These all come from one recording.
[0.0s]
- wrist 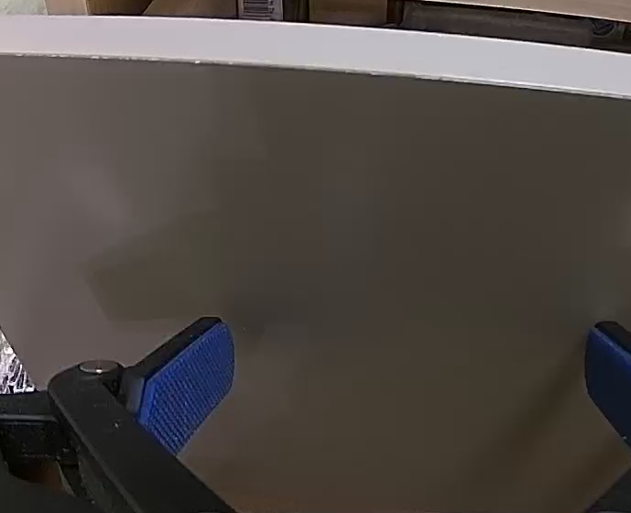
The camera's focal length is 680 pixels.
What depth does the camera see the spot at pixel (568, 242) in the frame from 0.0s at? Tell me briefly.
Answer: Close to 11.9cm.
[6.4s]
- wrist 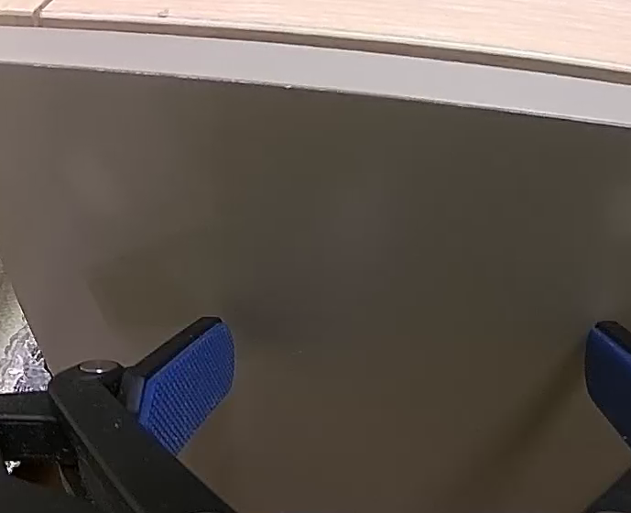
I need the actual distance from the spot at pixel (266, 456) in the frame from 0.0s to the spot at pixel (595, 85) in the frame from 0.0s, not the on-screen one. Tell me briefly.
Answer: I'd say 13.2cm.
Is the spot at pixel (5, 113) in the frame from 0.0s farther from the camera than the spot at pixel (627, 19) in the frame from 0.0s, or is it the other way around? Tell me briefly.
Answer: Probably the spot at pixel (627, 19) in the frame from 0.0s.
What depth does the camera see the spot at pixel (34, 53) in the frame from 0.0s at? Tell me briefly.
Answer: Maybe 11.2cm.
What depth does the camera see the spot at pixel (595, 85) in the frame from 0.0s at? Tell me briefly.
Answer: The spot at pixel (595, 85) in the frame from 0.0s sits about 10.0cm away.
